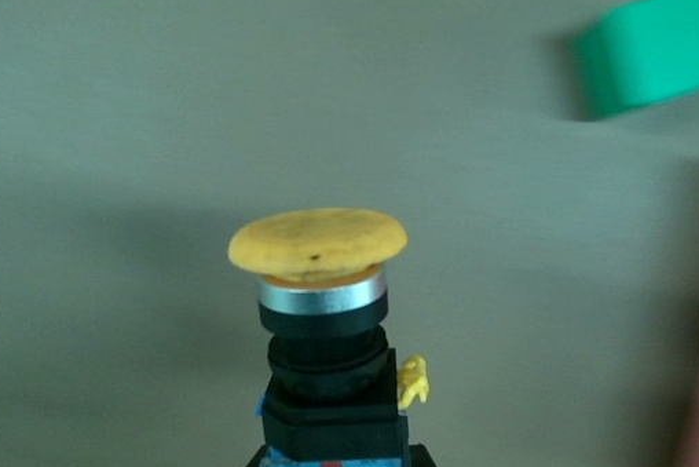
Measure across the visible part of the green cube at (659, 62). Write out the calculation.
Actual size ≈ 4.9 cm
Edges: (640, 1), (671, 98)
Size in the image = sqrt((671 - 640)^2 + (98 - 1)^2) = 102 px
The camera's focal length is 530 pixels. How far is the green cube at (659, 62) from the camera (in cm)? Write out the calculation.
Distance from the camera = focal length * actual size / size in the image = 530 * 4.9 / 102 = 25.5 cm
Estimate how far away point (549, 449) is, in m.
0.337
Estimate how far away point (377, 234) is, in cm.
11.8
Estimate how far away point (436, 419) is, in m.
0.335
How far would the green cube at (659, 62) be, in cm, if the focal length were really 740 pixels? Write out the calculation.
Distance from the camera = focal length * actual size / size in the image = 740 * 4.9 / 102 = 35.5 cm
